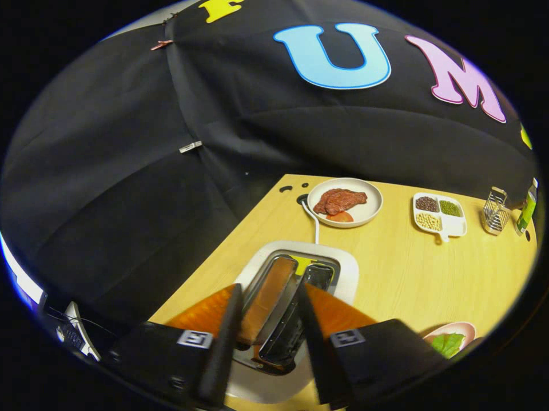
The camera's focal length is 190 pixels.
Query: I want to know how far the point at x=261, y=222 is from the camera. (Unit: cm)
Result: around 47.0 centimetres
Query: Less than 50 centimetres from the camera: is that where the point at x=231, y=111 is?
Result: no
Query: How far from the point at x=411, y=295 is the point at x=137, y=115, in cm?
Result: around 96.3 centimetres
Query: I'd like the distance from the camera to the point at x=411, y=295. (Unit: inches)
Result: around 8.2 inches
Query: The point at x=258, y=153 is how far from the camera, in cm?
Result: around 68.8 centimetres
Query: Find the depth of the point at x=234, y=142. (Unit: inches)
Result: around 27.2 inches
